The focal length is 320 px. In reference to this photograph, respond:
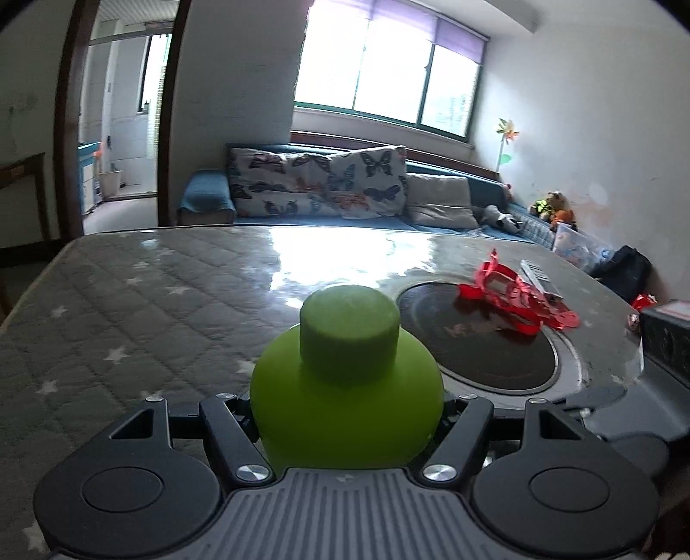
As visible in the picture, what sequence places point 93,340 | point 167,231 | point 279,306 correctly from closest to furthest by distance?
point 93,340 → point 279,306 → point 167,231

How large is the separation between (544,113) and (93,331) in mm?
2986

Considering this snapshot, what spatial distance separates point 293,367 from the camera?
0.331 ft

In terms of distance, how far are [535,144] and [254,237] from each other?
264.6 cm

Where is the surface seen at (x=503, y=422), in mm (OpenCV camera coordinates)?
(50, 38, 88)

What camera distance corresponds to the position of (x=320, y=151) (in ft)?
5.766

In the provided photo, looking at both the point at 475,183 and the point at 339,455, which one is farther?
the point at 475,183

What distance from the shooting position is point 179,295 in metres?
0.312

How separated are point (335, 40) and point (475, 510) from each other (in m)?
3.031

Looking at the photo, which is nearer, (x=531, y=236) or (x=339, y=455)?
(x=339, y=455)

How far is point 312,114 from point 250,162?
1.057 meters

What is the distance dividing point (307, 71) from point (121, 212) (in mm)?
2109

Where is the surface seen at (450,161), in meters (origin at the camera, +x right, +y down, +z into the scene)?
(0.885, -1.210, 2.438)

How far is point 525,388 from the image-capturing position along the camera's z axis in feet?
0.908

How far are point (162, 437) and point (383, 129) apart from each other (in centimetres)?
289.0

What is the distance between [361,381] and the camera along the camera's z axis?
3.70 inches

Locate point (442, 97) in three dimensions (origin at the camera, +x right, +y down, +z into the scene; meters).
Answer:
(0.941, -2.024, 2.570)

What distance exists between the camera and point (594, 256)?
5.472 ft

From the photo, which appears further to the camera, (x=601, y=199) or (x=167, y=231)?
(x=601, y=199)

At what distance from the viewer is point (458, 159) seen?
2847 mm

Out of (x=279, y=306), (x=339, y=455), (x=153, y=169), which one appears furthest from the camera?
(x=153, y=169)

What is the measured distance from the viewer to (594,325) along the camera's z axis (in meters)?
0.424

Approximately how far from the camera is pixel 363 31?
204.5 cm
